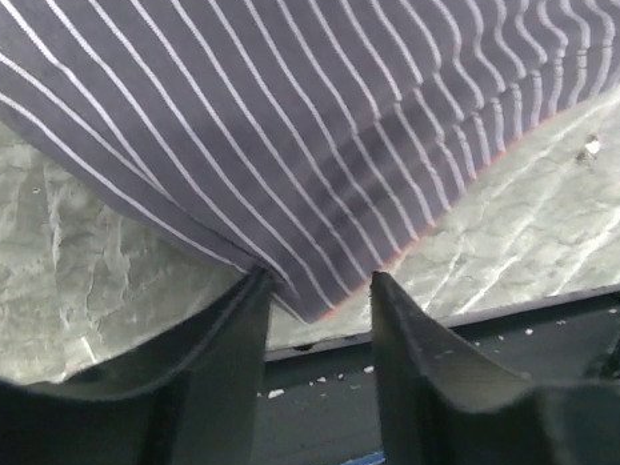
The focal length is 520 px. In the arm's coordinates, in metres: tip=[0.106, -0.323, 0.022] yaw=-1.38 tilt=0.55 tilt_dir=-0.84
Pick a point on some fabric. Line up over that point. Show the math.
Fabric: at (280, 76)
Going straight down, the gripper lands at: (308, 266)
Error right in the image: about -0.005 m
Error up in the image: about 0.058 m
Image right, in the arm's axes = (cos(yaw), sin(yaw)) = (cos(-1.38), sin(-1.38)) = (0.190, -0.982)
Image up, in the arm's axes = (-sin(yaw), cos(yaw)) = (0.982, 0.190)
Move = error right * image right + error up * image up = -0.005 * (0.190, -0.982) + 0.058 * (0.982, 0.190) = (0.056, 0.016) m
Target = tip + move = (0.106, -0.323) + (0.056, 0.016) = (0.162, -0.307) m
Length of the move = sqrt(0.056^2 + 0.016^2) = 0.058 m
Lined up to begin with (within 0.02 m)? 0.058 >= 0.02, so no
